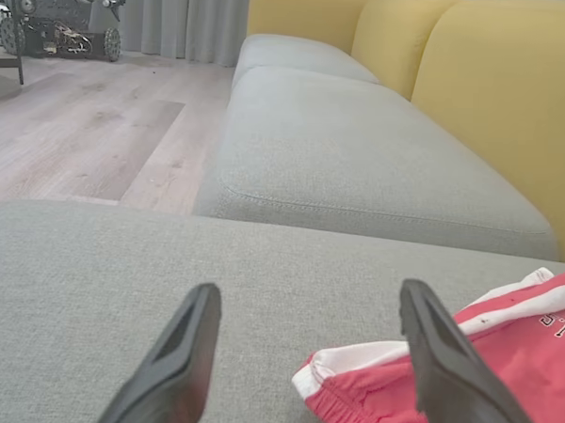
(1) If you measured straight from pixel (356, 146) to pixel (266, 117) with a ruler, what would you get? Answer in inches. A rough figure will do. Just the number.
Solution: 8
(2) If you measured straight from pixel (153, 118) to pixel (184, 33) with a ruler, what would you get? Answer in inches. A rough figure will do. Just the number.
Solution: 71
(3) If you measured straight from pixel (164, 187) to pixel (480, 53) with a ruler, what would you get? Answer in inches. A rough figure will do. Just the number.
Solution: 37
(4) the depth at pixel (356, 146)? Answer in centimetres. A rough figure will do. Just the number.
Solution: 80
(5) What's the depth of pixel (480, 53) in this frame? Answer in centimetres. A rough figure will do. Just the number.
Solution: 116
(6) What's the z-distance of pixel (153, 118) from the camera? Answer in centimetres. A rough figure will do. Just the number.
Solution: 206
